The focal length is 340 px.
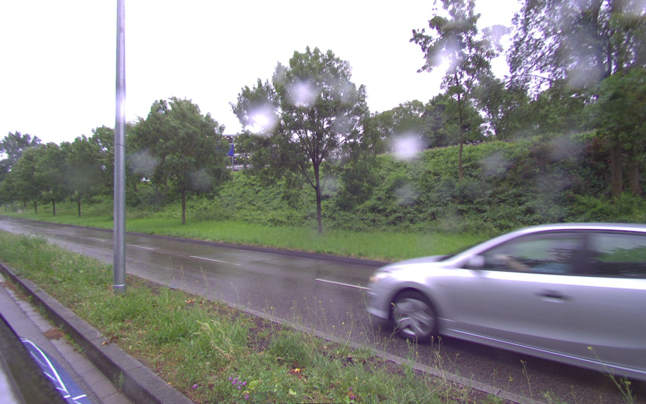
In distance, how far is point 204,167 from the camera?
83.9ft

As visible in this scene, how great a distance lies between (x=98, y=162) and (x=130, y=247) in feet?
76.5

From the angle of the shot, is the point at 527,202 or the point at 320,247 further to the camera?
the point at 527,202

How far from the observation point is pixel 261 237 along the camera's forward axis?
711 inches

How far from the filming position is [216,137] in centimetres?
2683

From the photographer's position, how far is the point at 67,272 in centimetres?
607

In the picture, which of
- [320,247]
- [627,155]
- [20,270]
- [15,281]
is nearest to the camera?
[15,281]

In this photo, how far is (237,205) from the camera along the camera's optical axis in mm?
32454

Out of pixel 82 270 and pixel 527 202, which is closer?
pixel 82 270

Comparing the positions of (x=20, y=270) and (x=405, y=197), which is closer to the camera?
(x=20, y=270)

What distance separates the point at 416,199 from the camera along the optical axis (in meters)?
20.0

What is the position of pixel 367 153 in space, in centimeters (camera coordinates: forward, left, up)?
(1546, -226, 213)

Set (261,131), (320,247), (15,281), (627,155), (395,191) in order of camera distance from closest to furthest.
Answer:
1. (15,281)
2. (320,247)
3. (261,131)
4. (627,155)
5. (395,191)

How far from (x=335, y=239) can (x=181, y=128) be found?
17059 mm

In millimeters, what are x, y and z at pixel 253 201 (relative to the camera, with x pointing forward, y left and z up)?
(31354, 6000, -85)

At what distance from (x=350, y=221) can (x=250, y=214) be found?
30.6ft

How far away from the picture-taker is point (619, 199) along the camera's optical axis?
46.6 ft

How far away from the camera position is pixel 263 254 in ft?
44.6

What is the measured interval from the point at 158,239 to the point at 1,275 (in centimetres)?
1307

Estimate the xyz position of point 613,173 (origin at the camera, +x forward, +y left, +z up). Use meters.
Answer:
(16.23, -14.31, 1.29)

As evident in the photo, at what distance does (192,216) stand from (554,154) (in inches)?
1164

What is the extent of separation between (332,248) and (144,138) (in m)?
19.7

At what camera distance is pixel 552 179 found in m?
16.7
